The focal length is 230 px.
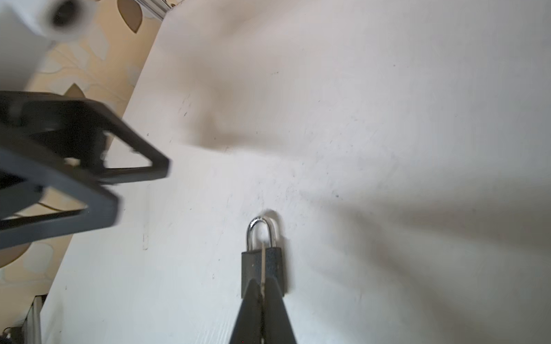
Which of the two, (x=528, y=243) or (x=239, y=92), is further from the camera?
(x=239, y=92)

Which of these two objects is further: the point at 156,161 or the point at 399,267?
the point at 156,161

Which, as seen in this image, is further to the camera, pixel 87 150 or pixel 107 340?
pixel 107 340

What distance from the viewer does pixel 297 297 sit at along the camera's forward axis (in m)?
0.150

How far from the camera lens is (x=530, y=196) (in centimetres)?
10.2

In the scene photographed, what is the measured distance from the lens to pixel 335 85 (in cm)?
17.7

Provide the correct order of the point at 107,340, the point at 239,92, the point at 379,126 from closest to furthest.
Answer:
the point at 379,126
the point at 239,92
the point at 107,340

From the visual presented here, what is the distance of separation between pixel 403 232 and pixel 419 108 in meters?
0.066

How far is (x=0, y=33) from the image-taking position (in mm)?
104

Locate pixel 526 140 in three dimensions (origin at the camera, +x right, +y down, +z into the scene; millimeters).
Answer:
(109, -13, 107)

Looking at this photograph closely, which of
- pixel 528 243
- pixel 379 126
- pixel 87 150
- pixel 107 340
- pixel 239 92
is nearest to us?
pixel 528 243

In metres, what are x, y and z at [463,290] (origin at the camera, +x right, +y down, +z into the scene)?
(0.080, 0.047, 0.107)

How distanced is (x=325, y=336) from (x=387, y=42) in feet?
0.584

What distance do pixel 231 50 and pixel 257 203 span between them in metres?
0.206

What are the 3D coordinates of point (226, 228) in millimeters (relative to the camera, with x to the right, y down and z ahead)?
(-44, 46, 205)

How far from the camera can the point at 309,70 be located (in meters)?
0.197

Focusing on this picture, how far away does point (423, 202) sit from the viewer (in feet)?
0.405

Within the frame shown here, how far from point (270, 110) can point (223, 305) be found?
0.518 ft

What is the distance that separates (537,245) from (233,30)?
1.106ft

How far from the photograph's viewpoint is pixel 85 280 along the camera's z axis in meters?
0.372

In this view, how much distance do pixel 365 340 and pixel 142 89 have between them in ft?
1.867

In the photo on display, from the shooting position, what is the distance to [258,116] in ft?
0.723

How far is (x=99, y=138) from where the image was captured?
17.6 cm
